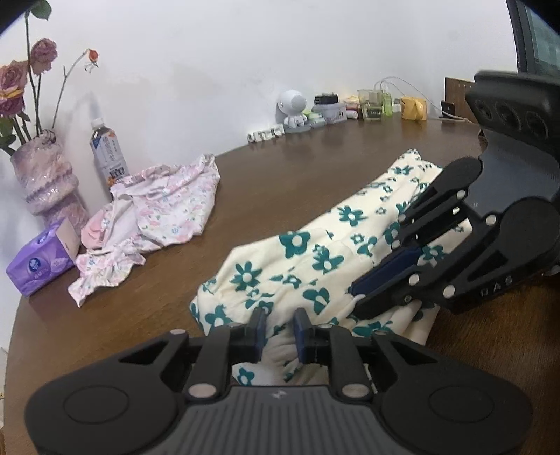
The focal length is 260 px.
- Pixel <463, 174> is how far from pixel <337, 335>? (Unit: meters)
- 0.158 m
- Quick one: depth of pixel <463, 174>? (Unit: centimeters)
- 15.3 cm
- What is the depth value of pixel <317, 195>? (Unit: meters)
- 0.355 m
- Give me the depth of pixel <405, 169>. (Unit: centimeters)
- 33.9 cm
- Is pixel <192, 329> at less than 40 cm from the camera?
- yes
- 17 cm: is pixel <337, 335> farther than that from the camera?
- no
